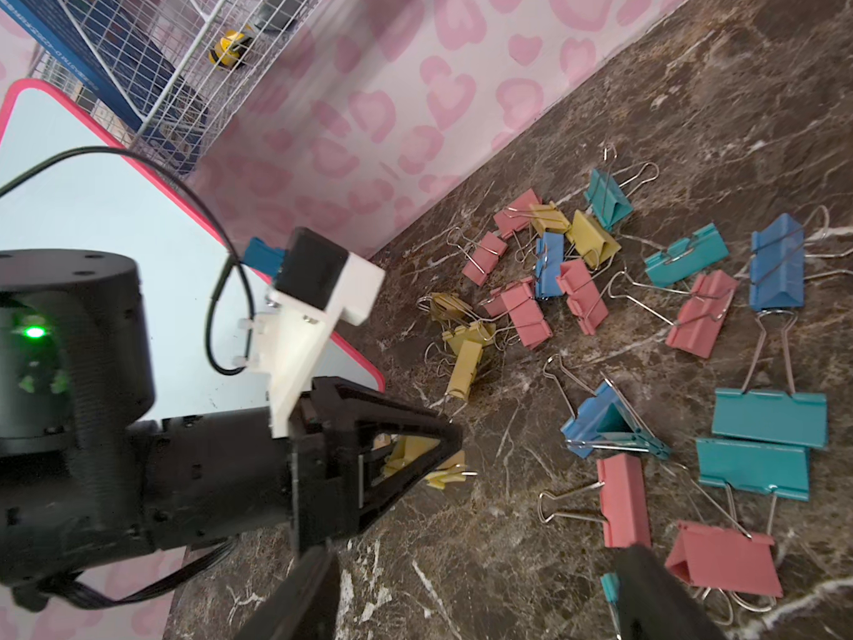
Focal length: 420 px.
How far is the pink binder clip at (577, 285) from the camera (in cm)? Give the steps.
Physical size ≈ 5.4 cm
Edges: (566, 262), (597, 326)
Apparent size = √((597 - 566)² + (326 - 262)²) = 71 px
Distance from the camera = focal length × physical size / apparent size = 420 × 5.4 / 71 = 31.9 cm
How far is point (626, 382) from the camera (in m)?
0.308
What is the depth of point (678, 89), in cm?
37.4
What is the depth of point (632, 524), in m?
0.254
